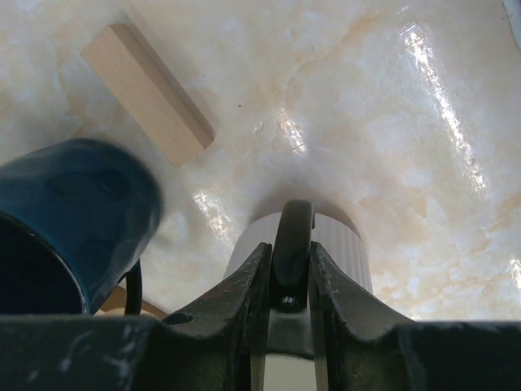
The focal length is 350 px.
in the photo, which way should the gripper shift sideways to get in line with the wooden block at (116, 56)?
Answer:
Left
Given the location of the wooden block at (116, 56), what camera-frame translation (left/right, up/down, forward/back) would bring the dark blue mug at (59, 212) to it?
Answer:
0.016 m to the right, 0.077 m up, 0.019 m forward
